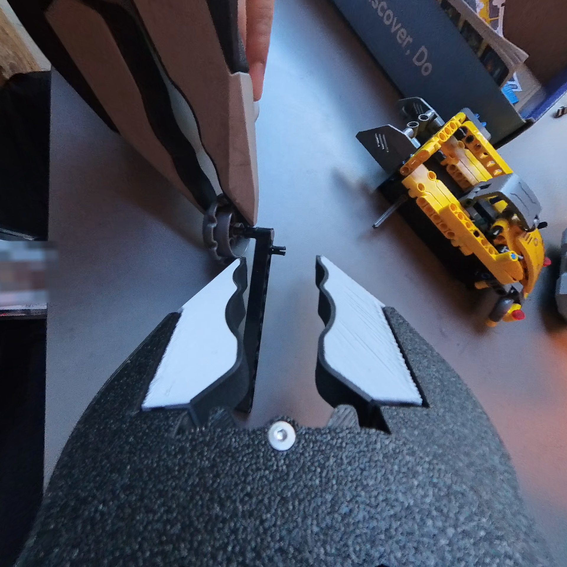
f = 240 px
Measured point to point, the yellow brick-built vehicle at pixel <466, 196> and the lettered dark box at pixel <429, 67> are 120 mm apart.
Of pixel <423, 53> and the dark toothed wheel at pixel <216, 234>, nearest the camera position is the dark toothed wheel at pixel <216, 234>.
Of the two, the yellow brick-built vehicle at pixel <466, 196> and pixel <26, 192>, the one nearest the camera is the yellow brick-built vehicle at pixel <466, 196>.
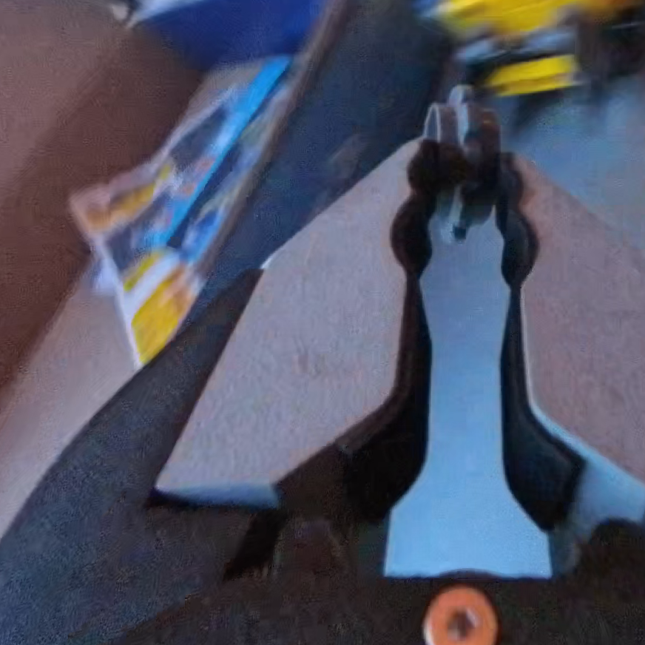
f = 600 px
Measured point to point, pixel <532, 191> and the printed booklet at pixel <174, 209> are 273 mm apart.
Of the printed booklet at pixel <174, 209> and pixel <245, 441>, nearest the camera position is pixel <245, 441>.
Of the two, the blue box at pixel <267, 1> and pixel <123, 524>, the one nearest the camera is pixel <123, 524>.
